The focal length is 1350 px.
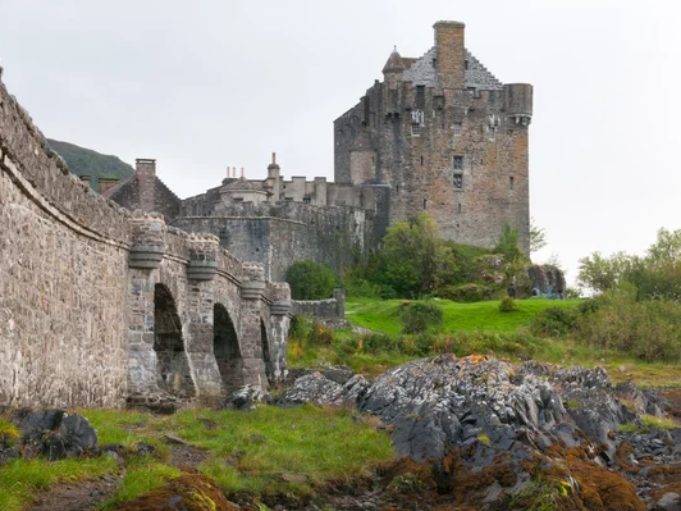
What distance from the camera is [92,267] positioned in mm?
21516

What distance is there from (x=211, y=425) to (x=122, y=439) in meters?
5.07

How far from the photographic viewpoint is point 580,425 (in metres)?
25.4

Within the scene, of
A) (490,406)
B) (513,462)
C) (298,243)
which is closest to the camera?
(513,462)

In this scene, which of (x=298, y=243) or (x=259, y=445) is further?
(x=298, y=243)

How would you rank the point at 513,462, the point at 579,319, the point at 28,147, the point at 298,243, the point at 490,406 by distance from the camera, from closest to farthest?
1. the point at 28,147
2. the point at 513,462
3. the point at 490,406
4. the point at 579,319
5. the point at 298,243

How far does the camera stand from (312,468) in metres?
18.3

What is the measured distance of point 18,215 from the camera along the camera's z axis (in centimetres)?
1605

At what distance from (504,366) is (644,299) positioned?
1678 inches

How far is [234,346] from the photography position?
119ft

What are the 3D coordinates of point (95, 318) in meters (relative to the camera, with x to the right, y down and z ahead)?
(-3.94, 1.01, 21.62)

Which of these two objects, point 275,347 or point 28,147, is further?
point 275,347

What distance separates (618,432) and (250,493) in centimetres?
1266

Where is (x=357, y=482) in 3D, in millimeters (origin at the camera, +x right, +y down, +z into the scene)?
(236, 3093, 18375)

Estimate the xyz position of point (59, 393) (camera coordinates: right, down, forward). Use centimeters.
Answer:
(-392, 193, 1877)

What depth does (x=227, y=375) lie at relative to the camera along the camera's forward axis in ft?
118

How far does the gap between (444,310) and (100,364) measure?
1725 inches

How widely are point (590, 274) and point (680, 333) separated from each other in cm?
2093

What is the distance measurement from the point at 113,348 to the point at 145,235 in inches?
100

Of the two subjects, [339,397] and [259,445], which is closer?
[259,445]

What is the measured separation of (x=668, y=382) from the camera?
1809 inches

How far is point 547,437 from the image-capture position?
22.3 meters

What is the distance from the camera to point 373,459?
19656 mm
